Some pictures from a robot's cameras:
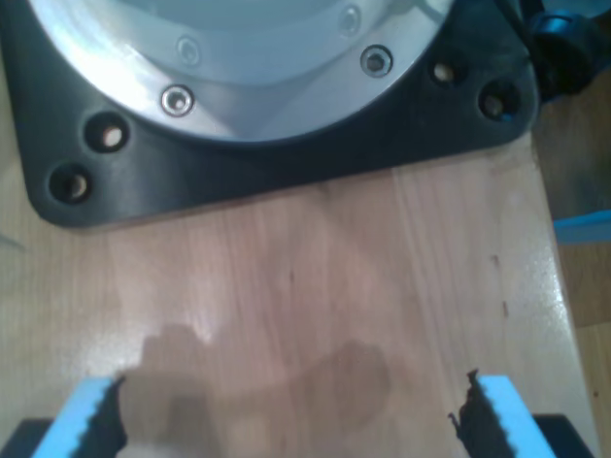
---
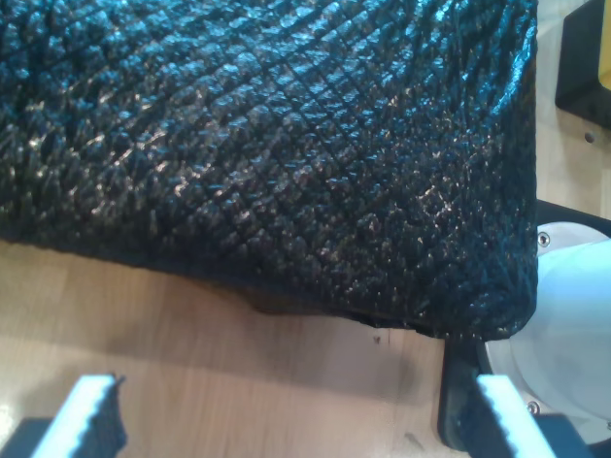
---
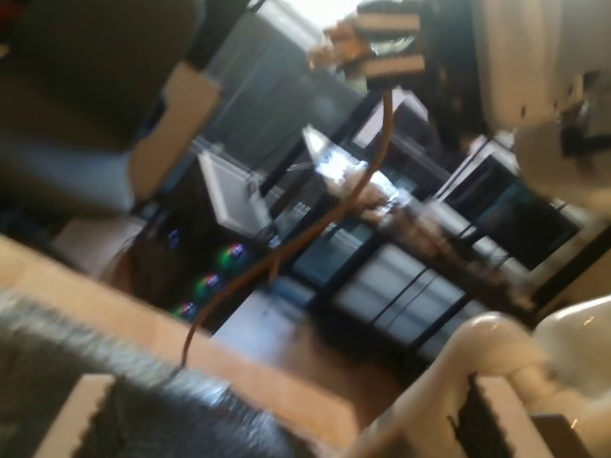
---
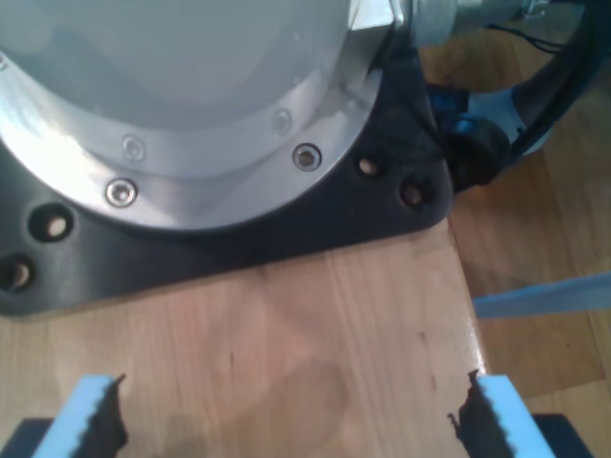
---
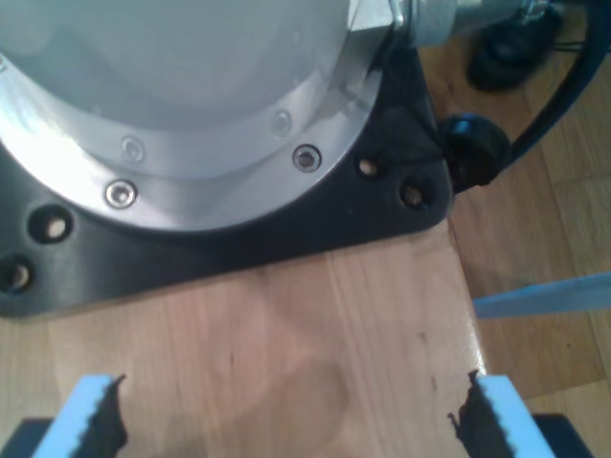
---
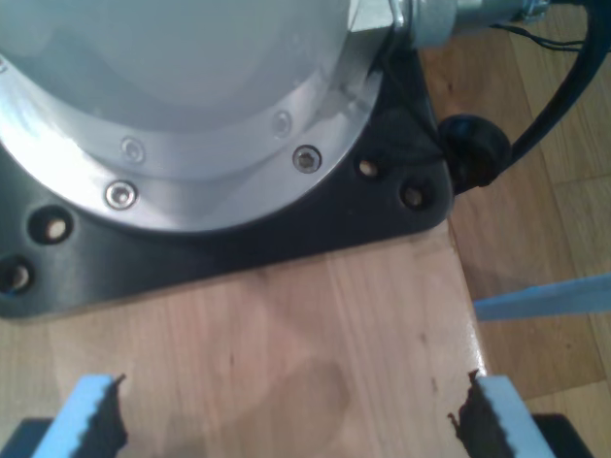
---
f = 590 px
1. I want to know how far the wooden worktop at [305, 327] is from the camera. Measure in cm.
approx. 18.4 centimetres
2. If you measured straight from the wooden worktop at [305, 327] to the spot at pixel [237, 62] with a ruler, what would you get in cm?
approx. 11.4 centimetres
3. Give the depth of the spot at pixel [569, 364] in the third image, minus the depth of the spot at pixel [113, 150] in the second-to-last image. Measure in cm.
47.2 centimetres
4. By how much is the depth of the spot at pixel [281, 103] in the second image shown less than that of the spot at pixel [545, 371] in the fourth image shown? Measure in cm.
75.2 centimetres
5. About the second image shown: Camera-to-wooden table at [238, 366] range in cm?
approx. 28.6 centimetres
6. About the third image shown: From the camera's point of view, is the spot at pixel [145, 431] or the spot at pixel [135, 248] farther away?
the spot at pixel [135, 248]
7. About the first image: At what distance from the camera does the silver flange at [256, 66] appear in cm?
approx. 11.8 centimetres
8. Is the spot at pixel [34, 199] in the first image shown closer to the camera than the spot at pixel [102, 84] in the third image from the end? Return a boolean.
false
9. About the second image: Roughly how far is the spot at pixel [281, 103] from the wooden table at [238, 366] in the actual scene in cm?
approx. 13.7 centimetres
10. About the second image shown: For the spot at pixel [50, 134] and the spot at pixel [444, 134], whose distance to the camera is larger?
the spot at pixel [444, 134]
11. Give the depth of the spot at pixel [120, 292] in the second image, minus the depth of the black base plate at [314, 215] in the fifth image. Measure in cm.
10.2 centimetres
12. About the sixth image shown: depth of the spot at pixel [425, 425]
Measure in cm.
approx. 18.4 centimetres
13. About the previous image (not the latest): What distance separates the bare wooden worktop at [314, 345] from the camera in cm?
approx. 18.4 centimetres
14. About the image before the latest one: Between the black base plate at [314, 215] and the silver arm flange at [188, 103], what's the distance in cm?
approx. 8.1 centimetres
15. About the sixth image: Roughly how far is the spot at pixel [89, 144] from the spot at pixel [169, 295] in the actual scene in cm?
approx. 7.1 centimetres
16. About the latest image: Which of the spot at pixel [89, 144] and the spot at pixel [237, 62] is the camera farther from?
the spot at pixel [89, 144]
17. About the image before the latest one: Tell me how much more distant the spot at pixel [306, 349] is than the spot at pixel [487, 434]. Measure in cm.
approx. 6.9 centimetres
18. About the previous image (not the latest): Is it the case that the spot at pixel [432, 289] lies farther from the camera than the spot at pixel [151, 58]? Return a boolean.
true
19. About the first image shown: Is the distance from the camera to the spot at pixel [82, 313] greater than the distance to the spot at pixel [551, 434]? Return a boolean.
true
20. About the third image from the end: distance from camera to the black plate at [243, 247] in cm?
approx. 16.8 centimetres
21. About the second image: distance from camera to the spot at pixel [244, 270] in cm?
approx. 19.8 centimetres
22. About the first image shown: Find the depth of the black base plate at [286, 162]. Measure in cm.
approx. 15.7 centimetres
